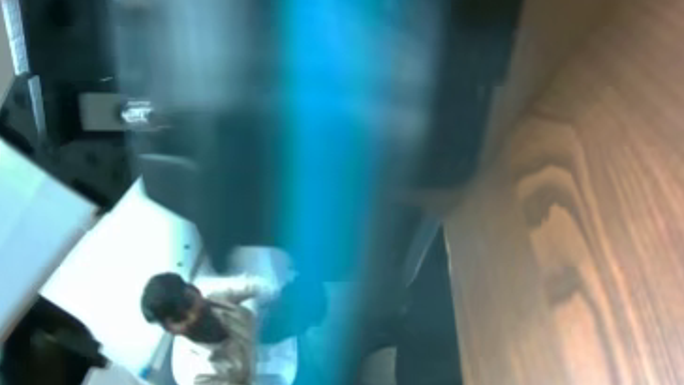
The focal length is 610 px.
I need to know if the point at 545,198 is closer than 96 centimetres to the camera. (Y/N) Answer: Y
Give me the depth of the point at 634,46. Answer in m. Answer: 0.675 metres
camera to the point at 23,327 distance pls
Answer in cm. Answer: 35.4 centimetres
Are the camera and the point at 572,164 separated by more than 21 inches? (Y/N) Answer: Y
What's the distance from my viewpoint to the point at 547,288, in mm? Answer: 611 millimetres
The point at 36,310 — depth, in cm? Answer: 36.2 centimetres
